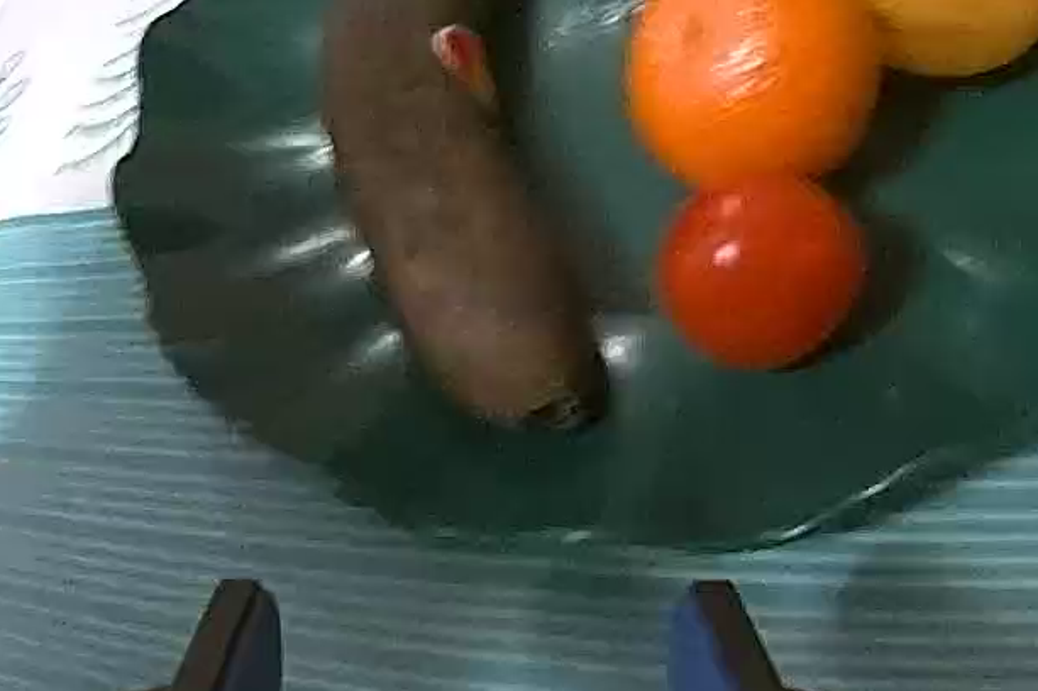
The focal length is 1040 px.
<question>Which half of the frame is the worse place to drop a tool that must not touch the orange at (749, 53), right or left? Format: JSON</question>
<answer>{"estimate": "right"}</answer>
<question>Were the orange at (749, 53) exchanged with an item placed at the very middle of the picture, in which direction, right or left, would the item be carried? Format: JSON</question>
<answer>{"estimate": "right"}</answer>
